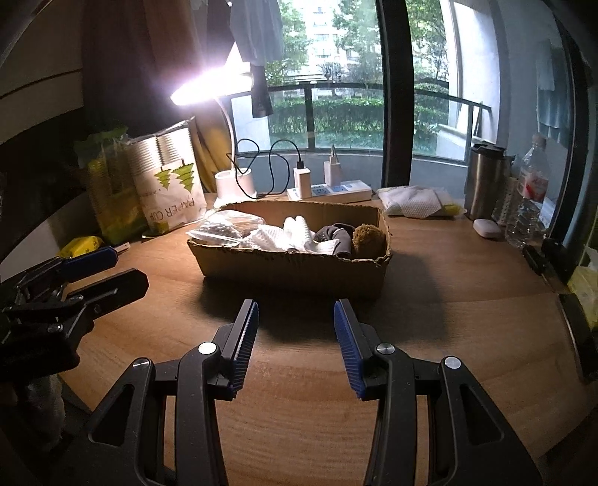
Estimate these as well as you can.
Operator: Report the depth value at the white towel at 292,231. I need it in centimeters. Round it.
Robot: 31 centimeters.
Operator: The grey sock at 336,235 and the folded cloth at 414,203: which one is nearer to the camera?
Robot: The grey sock.
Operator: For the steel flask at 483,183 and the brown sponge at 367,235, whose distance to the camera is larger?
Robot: The steel flask.
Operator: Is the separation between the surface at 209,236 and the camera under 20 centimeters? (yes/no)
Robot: No.
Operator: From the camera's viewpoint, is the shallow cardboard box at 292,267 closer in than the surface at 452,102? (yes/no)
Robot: Yes.
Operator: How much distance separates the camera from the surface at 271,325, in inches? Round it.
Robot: 10 inches.
